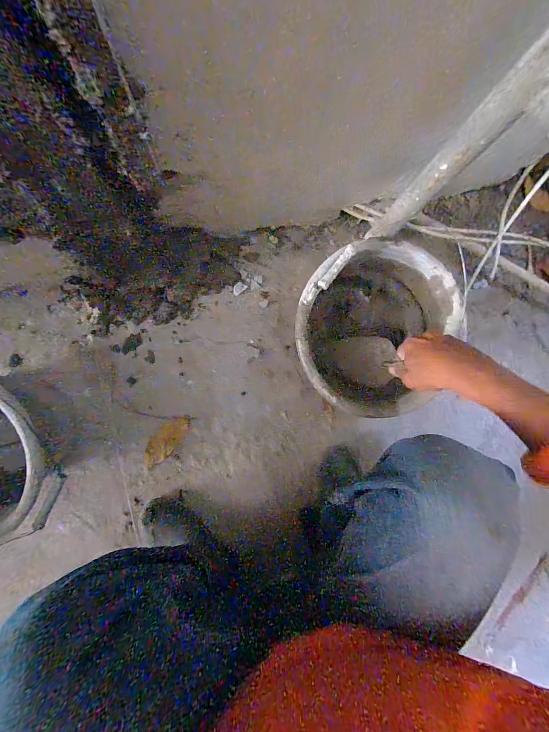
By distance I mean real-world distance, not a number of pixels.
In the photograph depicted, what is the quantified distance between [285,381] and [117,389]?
374 millimetres

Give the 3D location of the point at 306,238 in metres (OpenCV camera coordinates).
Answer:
(0.076, -0.297, 0.695)

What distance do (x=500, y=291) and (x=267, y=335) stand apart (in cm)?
61.2

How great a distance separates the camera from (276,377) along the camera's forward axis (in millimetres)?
685

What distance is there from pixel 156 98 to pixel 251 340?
45.1cm

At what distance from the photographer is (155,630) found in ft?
1.09

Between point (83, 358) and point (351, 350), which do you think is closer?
point (351, 350)

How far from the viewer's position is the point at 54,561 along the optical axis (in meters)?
0.59

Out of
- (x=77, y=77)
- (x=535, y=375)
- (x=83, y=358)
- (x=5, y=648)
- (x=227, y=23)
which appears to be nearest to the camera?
(x=5, y=648)

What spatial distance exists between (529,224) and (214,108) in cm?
86.0

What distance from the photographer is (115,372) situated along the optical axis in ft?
2.16

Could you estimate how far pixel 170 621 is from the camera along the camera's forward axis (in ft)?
1.14

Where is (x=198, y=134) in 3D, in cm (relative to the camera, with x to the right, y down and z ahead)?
(-14.2, -43.3, 56.0)

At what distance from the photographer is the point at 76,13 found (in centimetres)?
39.5

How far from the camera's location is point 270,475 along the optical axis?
649 mm

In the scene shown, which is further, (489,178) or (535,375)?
(535,375)

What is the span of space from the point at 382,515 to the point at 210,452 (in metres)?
0.37

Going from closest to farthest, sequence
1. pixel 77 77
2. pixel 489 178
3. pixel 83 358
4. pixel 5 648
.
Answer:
pixel 5 648, pixel 77 77, pixel 83 358, pixel 489 178

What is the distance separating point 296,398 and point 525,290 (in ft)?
2.08

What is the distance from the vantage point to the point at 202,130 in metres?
0.56

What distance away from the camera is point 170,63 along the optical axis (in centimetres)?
48.4

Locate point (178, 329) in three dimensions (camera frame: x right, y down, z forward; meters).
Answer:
(-0.214, -0.080, 0.662)

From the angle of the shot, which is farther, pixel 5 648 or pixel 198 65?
pixel 198 65
